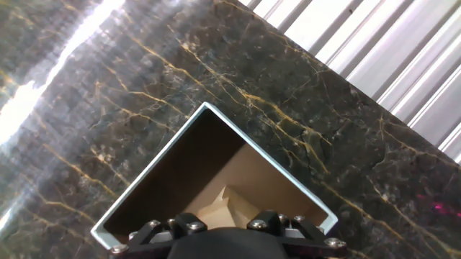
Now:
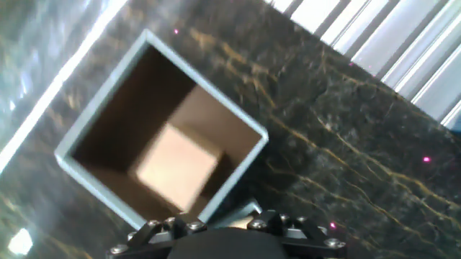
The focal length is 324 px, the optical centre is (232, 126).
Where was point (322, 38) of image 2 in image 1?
[380, 103]
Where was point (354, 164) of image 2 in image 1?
[411, 238]
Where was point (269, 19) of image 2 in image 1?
[323, 81]
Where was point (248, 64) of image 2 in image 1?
[299, 127]
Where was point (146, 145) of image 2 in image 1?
[185, 209]
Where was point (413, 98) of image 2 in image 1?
out of view
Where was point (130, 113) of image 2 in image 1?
[170, 173]
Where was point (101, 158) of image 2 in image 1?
[136, 224]
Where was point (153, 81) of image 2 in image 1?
[197, 140]
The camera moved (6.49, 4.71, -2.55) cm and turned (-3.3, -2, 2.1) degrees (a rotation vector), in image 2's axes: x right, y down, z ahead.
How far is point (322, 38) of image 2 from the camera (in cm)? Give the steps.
In image 1: (380, 103)
Lens distortion: small
Without the rotation = (380, 103) rotated by (3.3, 2, -2.1) degrees = (394, 78)
Disparity in x = 394 - 322 = 72 px
Pixels from centre = 394 - 232 = 162 px
Depth = (focal length * move right - pixels from centre * move ahead) / disparity = (324 * 6.49 - 162 * (-2.55)) / 72 = (2102.76 - (-413.1)) / 72 = 2515.86 / 72 = 34.9 cm
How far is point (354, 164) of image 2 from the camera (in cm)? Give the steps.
In image 1: (411, 238)
Lens distortion: small
Without the rotation = (411, 238) rotated by (3.3, 2, -2.1) degrees = (426, 213)
Disparity in x = 426 - 354 = 72 px
Pixels from centre = 426 - 232 = 194 px
Depth = (focal length * move right - pixels from centre * move ahead) / disparity = (324 * 6.49 - 194 * (-2.55)) / 72 = (2102.76 - (-494.7)) / 72 = 2597.46 / 72 = 36.1 cm
